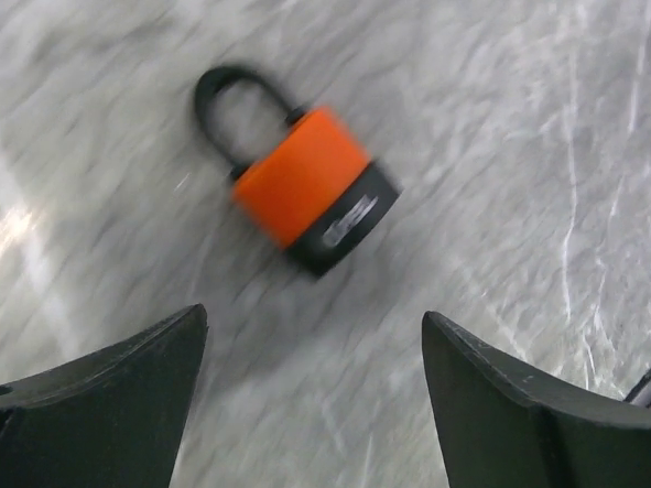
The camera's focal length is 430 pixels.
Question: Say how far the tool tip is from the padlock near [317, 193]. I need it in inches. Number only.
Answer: 1.7

